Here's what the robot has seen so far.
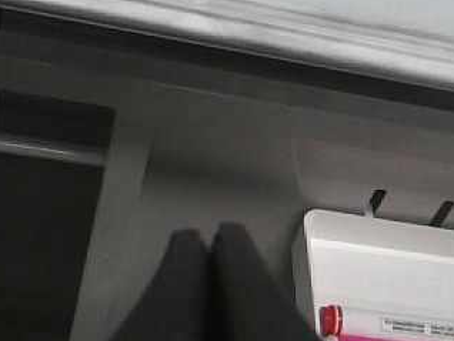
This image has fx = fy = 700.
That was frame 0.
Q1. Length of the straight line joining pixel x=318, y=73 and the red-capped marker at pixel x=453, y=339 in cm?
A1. 17.6 cm

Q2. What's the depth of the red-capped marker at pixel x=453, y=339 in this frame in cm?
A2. 38.0 cm

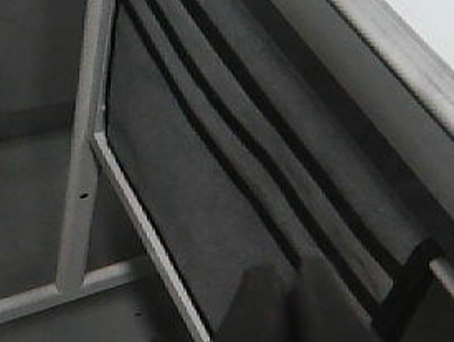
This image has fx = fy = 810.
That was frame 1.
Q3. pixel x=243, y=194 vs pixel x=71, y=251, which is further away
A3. pixel x=71, y=251

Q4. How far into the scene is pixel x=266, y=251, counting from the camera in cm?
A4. 59.2 cm

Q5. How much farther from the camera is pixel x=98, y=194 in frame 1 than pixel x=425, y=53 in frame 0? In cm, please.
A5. 74.3 cm

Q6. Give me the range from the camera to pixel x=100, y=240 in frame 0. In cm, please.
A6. 40.3 cm

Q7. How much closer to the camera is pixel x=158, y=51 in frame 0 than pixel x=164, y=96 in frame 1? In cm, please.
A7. 41.9 cm

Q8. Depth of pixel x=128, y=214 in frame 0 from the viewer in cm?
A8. 38.7 cm

